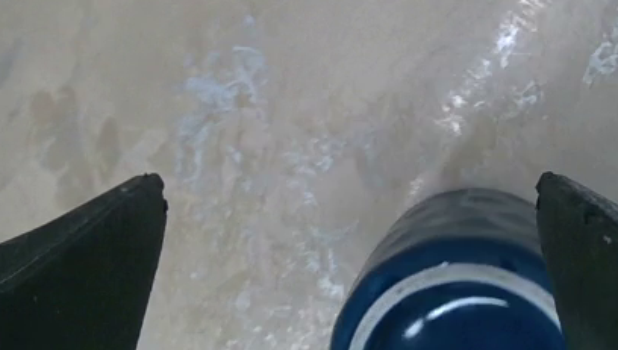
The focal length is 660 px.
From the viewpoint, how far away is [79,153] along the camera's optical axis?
1.008 feet

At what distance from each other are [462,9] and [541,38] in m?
0.033

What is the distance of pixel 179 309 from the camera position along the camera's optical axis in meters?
0.300

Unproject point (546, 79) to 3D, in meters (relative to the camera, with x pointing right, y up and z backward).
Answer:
(0.092, 0.037, -0.248)

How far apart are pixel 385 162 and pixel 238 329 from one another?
0.318ft

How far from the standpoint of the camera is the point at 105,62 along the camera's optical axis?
29.9 centimetres

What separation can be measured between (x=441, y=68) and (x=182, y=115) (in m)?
0.114

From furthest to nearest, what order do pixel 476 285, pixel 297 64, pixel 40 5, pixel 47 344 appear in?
pixel 40 5 → pixel 297 64 → pixel 476 285 → pixel 47 344

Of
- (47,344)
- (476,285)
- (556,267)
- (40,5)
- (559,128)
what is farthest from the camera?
(40,5)

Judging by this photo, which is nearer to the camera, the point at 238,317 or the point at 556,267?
the point at 556,267

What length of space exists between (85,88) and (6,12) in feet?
0.181

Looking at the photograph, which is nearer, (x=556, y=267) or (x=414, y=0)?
(x=556, y=267)

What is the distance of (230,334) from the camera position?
0.966 ft

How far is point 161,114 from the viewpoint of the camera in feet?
0.965

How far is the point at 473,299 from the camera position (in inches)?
7.08

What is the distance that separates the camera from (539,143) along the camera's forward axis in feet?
0.822

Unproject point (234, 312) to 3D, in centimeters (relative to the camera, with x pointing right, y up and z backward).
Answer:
(-3.2, -5.9, -29.3)

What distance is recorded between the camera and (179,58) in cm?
28.9

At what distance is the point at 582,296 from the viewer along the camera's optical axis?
4.71 inches

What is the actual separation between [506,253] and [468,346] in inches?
1.08

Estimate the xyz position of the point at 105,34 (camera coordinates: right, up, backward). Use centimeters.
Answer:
(-9.2, 6.4, -29.8)

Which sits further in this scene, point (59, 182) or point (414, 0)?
point (59, 182)

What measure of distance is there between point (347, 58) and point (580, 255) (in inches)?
6.49
